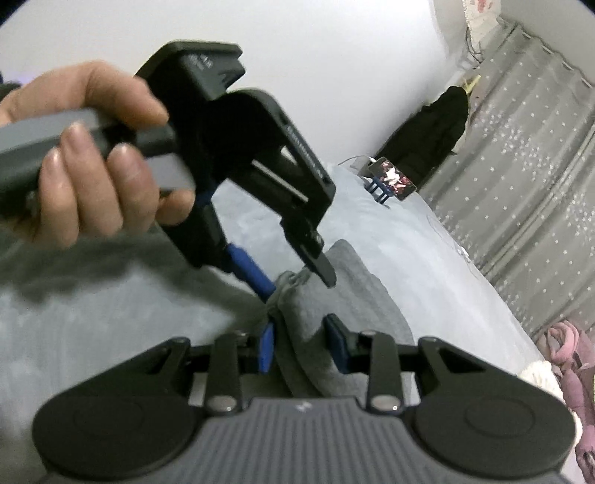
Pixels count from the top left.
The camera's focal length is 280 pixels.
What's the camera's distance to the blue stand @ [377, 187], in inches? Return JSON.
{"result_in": 34.5}
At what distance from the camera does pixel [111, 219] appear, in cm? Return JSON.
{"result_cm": 10.0}
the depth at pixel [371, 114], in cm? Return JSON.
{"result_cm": 172.4}
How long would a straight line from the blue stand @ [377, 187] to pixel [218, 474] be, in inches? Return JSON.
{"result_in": 36.2}
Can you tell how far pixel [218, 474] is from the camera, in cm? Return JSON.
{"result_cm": 3.5}
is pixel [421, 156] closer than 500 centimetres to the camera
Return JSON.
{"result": true}
